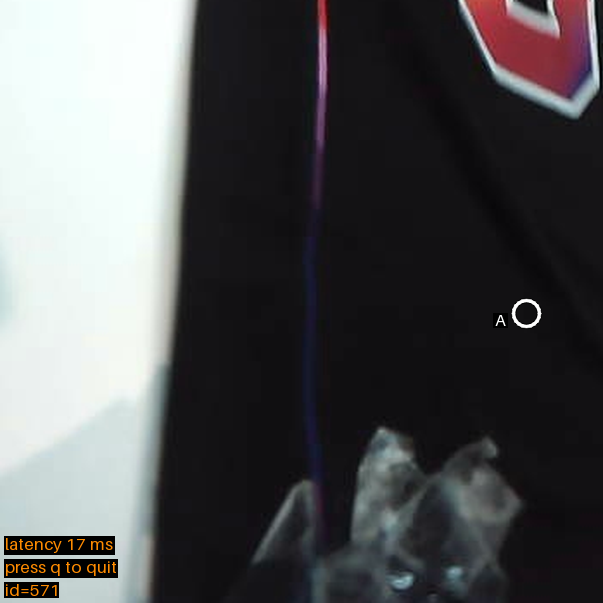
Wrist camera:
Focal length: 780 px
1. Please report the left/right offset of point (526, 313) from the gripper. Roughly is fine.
2 inches right.
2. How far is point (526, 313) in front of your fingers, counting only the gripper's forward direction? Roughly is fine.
Roughly 7 inches.
